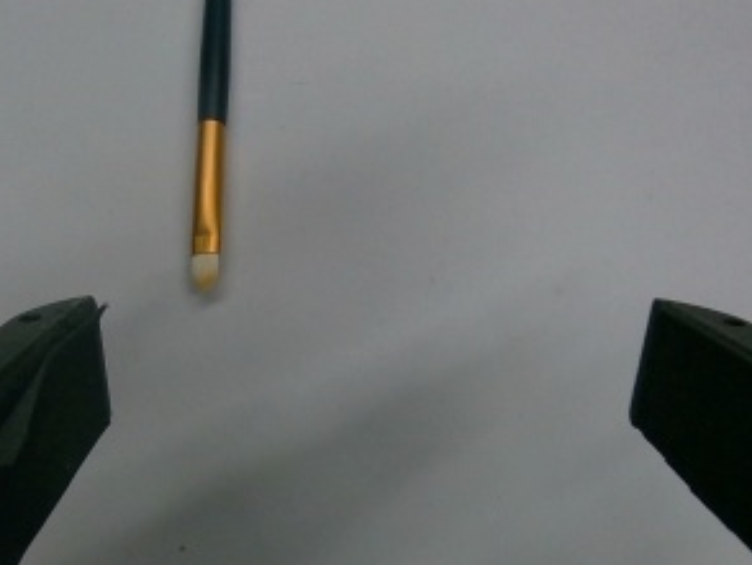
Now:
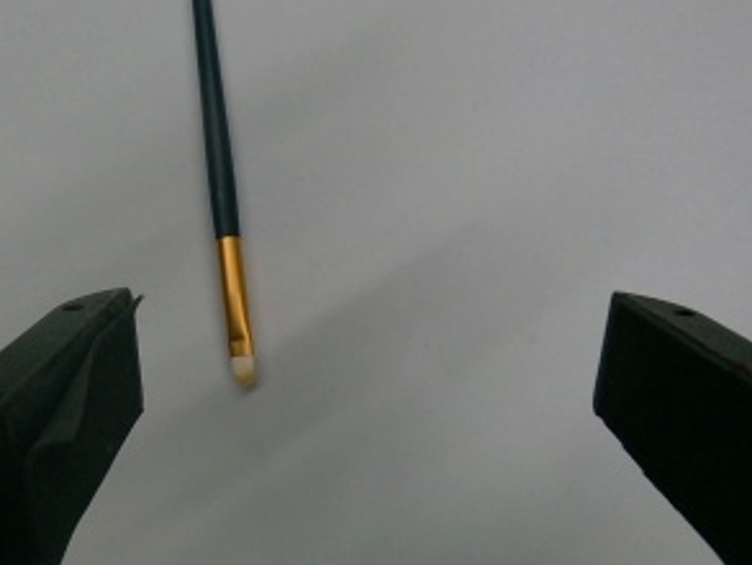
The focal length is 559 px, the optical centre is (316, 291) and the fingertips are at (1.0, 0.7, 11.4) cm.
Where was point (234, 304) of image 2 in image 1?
[205, 194]
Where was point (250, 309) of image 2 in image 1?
[224, 208]
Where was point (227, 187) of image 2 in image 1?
[220, 70]
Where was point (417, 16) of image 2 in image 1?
out of view
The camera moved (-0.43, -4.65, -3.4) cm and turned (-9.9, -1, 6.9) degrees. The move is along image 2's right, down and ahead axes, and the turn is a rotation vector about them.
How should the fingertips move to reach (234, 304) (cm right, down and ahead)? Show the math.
Match in image 1: (205, 194)
Lens distortion: small
Corrected for the turn = (205, 194) rotated by (9.9, 1, -6.9) degrees = (193, 106)
Disparity in y = 106 - 304 = -198 px
Pixels from centre = 106 - 291 = -185 px
Depth = (focal length * move down - pixels from centre * move ahead) / disparity = (559 * (-4.65) - (-185) * (-3.4)) / (-198) = (-2599.35 - 629) / (-198) = -3228.35 / (-198) = 16.3 cm
Right of the camera = (x - centre x) * depth / focal length = (234 - 316) * 16.3 / 559 = -2.4 cm
Down from the camera = (y - centre y) * depth / focal length = (304 - 291) * 16.3 / 559 = 0.4 cm
From the fingertips = (right, down, depth) - fingertips = (-2.4, 0.4, 16.3) - (1.0, 0.7, 11.4) = (-3.4, -0.3, 4.9) cm
Is that point where the fingertips would close? no
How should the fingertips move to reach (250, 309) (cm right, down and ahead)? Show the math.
Match in image 1: (224, 208)
Lens distortion: small
Corrected for the turn = (224, 208) rotated by (9.9, 1, -6.9) degrees = (215, 118)
Disparity in y = 118 - 309 = -191 px
Pixels from centre = 118 - 291 = -173 px
Depth = (focal length * move down - pixels from centre * move ahead) / disparity = (559 * (-4.65) - (-173) * (-3.4)) / (-191) = (-2599.35 - 588.2) / (-191) = -3187.55 / (-191) = 16.7 cm
Right of the camera = (x - centre x) * depth / focal length = (250 - 316) * 16.7 / 559 = -2.0 cm
Down from the camera = (y - centre y) * depth / focal length = (309 - 291) * 16.7 / 559 = 0.5 cm
From the fingertips = (right, down, depth) - fingertips = (-2.0, 0.5, 16.7) - (1.0, 0.7, 11.4) = (-3.0, -0.2, 5.3) cm
Is that point where the fingertips would close? no
